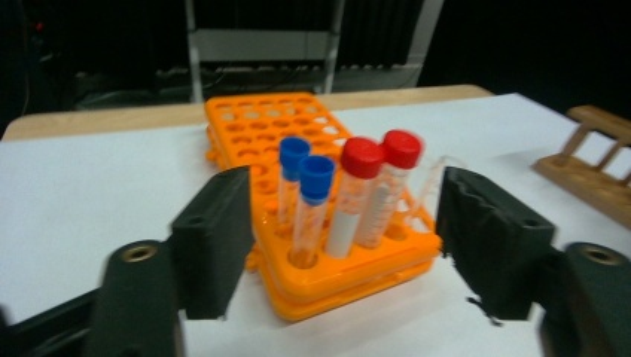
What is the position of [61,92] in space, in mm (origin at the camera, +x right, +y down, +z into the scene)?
(-1107, -376, 1396)

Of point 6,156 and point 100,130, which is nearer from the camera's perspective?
point 6,156

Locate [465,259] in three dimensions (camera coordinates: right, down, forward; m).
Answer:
(0.040, 0.021, 0.085)

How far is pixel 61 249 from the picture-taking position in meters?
0.23

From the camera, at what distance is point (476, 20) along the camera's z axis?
125.2 cm

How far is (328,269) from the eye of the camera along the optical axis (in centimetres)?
18.6

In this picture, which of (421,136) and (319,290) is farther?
(421,136)

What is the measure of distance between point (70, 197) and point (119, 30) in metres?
1.47

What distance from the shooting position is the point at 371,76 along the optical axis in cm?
239.1

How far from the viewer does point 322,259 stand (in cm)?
19.1

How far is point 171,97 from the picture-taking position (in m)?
1.76

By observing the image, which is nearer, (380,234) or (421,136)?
(380,234)

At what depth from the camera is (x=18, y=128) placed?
367 mm

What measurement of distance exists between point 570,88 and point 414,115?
0.83m

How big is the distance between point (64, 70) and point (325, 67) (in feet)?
4.23

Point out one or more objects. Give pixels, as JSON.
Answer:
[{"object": "blue-capped clear tubes", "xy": [302, 195]}]

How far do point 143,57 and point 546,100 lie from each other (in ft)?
5.25

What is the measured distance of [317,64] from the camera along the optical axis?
7.555ft
